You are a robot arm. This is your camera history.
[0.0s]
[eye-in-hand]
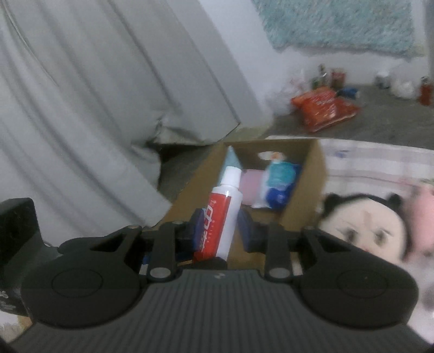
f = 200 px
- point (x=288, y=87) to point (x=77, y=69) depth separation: 0.4 metres
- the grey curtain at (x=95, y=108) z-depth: 1.2 metres
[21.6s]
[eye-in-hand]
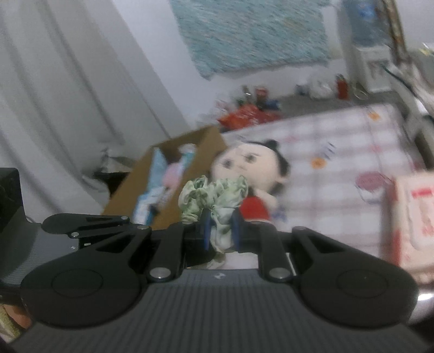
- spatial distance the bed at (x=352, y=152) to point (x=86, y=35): 1.9 metres
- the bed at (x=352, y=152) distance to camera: 0.4 metres
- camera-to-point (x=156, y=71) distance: 1.4 metres
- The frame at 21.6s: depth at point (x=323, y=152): 0.4 metres
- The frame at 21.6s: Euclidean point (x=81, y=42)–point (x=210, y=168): 1.7 metres
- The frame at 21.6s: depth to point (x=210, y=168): 0.5 metres
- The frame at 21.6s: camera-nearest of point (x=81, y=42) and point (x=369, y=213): Point (x=369, y=213)
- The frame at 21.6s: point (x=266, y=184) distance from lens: 0.4 metres
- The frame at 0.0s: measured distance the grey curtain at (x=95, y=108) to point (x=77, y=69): 0.3 metres
